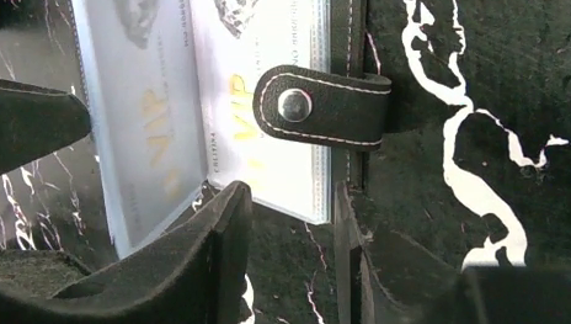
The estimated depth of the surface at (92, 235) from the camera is 33.8 centimetres.
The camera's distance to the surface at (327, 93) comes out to 15.1 centimetres.
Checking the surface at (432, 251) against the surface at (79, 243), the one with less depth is the surface at (432, 251).
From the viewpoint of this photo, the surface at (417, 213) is 18.0 centimetres away.
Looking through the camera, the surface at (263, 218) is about 23.1 centimetres away.
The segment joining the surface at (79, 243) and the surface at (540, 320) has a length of 35.6 centimetres.
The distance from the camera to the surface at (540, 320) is 3.2 centimetres.
